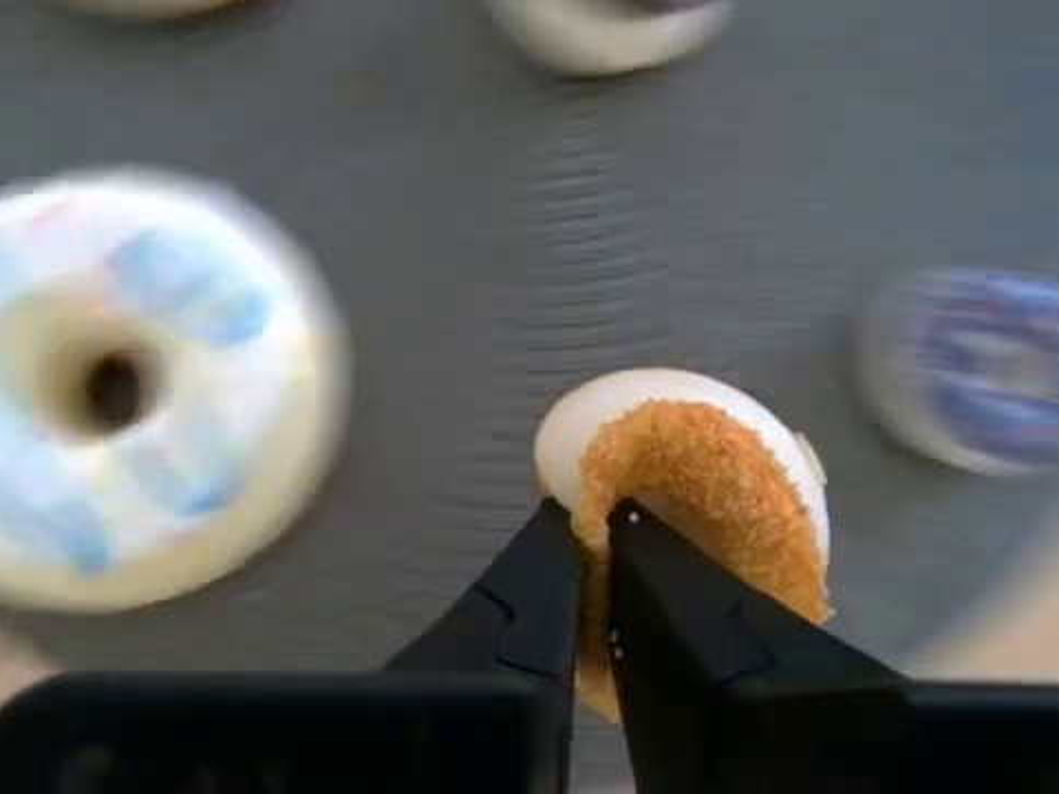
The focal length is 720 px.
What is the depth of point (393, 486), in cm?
16.9
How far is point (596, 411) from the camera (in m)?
0.116
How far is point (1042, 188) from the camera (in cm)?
22.4
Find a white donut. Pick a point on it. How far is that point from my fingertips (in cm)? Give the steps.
Where the fingertips would meet: at (564, 526), depth ≈ 11.0 cm
White donut: at (587, 36), depth ≈ 18.9 cm
Forward = object depth - fingertip depth = 18.9 - 11.0 = 7.9 cm
Right of the fingertips ≈ 1.4 cm
Down from the fingertips ≈ -11.6 cm
Total distance = √(forward² + right² + down²) = √(7.9² + 1.4² + (-11.6)²) = 14.1 cm
